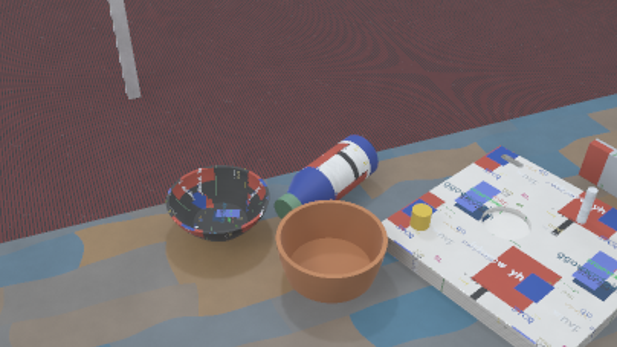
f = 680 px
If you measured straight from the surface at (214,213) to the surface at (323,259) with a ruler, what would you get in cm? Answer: 13.4
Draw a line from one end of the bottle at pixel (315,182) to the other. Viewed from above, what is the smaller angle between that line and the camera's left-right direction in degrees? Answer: 49
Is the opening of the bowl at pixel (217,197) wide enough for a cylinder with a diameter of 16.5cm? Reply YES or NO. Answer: NO
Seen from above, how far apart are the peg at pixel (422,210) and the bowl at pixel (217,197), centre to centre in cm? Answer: 21.0
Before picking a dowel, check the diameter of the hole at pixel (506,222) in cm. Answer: 5.0
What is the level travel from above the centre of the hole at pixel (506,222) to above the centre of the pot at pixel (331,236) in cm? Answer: 18.8
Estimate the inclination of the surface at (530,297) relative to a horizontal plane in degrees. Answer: 0
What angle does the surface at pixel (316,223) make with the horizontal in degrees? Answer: 79
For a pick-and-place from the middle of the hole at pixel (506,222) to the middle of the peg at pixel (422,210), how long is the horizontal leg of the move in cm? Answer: 8.9
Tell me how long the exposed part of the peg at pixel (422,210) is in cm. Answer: 2.0
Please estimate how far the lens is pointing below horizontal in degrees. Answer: 39
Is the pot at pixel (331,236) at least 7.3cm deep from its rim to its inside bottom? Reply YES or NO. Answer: NO
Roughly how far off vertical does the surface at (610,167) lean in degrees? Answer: 0
